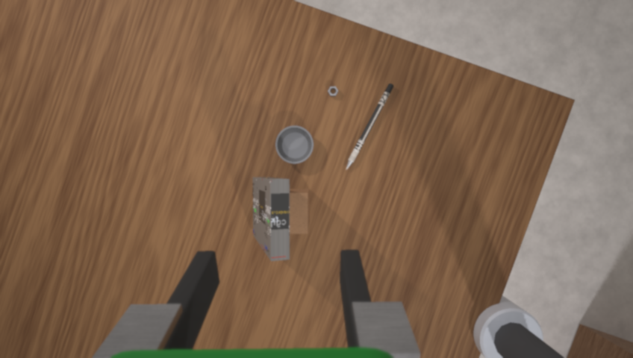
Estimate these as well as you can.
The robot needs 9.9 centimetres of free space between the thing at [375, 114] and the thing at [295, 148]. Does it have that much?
Nope
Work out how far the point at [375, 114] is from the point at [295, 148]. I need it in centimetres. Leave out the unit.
12.5
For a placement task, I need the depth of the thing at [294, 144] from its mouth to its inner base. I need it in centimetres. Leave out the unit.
1.2
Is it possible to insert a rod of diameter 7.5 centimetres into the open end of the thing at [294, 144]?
Nope
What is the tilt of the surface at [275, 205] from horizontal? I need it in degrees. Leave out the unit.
19
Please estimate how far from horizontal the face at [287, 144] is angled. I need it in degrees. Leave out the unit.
0
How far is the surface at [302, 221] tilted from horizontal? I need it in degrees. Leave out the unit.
0
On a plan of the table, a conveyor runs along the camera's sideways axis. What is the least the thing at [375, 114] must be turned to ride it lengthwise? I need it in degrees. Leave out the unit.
62
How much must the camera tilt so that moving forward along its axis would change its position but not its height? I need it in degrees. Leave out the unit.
89
